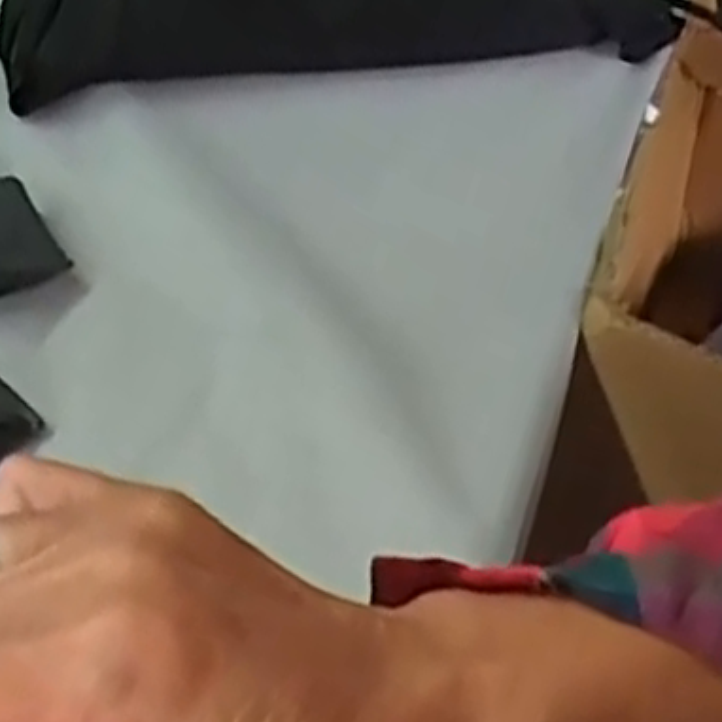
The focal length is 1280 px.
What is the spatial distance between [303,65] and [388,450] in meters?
0.215

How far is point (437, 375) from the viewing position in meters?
0.528

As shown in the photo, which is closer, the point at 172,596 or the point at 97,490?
the point at 172,596

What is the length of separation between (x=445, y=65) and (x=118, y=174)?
0.538ft

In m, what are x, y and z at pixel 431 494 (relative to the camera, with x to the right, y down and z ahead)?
(0.028, 0.052, 0.501)

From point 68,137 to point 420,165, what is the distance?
159mm

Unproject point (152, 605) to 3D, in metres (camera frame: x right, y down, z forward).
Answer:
(-0.038, 0.044, 0.231)

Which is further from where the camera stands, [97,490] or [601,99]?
[601,99]

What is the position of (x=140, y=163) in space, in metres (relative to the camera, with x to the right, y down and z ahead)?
(-0.098, -0.088, 0.577)

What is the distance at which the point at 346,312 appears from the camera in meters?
0.533

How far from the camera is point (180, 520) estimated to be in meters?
0.262

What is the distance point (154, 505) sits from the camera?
0.263 meters

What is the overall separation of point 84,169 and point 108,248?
0.146 feet

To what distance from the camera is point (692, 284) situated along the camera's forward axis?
3.652ft

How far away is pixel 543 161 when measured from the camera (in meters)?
0.585

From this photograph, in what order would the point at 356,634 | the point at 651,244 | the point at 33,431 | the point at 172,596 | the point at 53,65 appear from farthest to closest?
the point at 651,244, the point at 53,65, the point at 33,431, the point at 356,634, the point at 172,596

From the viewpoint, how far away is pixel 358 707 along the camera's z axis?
9.74 inches

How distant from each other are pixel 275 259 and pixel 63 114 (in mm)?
128

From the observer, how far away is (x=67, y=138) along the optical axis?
584mm

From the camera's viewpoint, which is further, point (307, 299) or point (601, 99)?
point (601, 99)

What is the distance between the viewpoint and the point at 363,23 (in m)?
0.615

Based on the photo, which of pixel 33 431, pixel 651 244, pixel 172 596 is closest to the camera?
pixel 172 596

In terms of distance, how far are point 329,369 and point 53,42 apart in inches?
7.92
